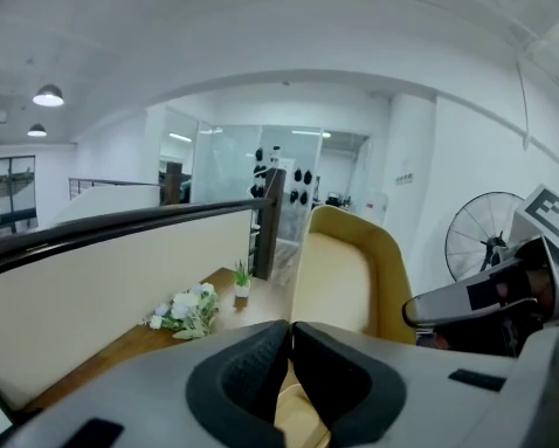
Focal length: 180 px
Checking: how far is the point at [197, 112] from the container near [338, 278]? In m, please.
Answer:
4.18 metres
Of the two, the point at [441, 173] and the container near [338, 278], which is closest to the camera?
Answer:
The container near [338, 278]
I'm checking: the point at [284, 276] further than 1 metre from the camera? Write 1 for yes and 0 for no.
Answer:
1
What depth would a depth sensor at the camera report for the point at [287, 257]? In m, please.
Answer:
2.84 metres
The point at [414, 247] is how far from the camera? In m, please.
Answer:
1.20 metres
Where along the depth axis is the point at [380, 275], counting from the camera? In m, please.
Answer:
0.17 metres
